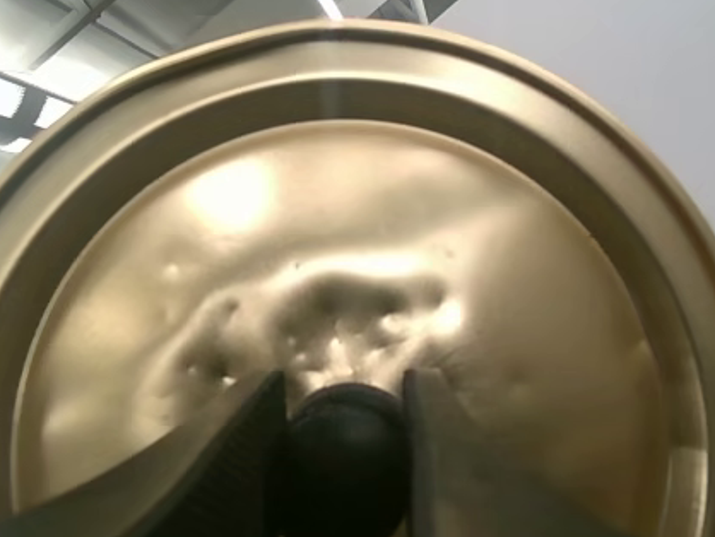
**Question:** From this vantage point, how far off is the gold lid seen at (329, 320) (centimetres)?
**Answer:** 13.9 centimetres

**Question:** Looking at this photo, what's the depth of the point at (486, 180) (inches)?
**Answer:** 5.5 inches

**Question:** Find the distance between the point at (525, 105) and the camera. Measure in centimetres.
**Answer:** 13.3 centimetres

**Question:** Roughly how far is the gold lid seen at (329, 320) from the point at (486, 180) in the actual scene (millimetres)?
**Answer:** 45 millimetres

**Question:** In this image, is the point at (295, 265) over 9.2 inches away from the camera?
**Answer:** no

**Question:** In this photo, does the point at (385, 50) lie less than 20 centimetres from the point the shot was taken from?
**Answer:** yes

